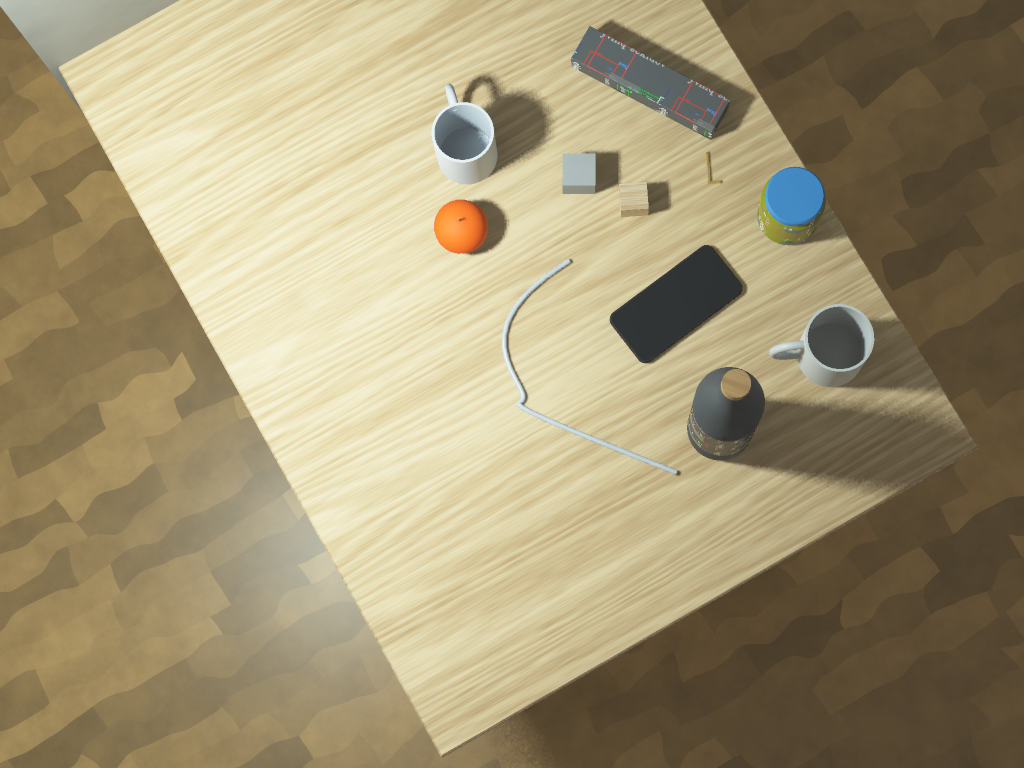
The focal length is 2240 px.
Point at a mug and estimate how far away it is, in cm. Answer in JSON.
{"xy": [464, 141], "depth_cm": 265.7}
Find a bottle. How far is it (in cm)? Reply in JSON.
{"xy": [725, 413], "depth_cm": 236.6}
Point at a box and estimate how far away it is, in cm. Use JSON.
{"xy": [650, 82], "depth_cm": 263.0}
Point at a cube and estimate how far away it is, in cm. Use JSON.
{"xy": [578, 173], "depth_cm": 261.0}
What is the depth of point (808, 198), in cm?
253.4
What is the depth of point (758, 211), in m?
2.606
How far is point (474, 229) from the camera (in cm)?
258.8
